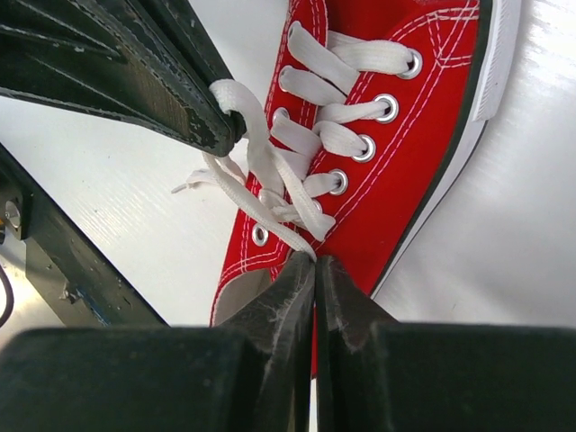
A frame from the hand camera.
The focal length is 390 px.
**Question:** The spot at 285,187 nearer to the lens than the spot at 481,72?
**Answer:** No

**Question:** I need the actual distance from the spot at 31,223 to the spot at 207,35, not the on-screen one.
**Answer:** 16.7 inches

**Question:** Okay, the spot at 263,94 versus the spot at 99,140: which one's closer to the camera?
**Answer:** The spot at 263,94

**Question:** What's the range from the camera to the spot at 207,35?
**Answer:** 4.3 inches

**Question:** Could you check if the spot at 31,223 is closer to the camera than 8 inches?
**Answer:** No

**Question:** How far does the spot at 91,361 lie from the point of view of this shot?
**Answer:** 1.3 inches

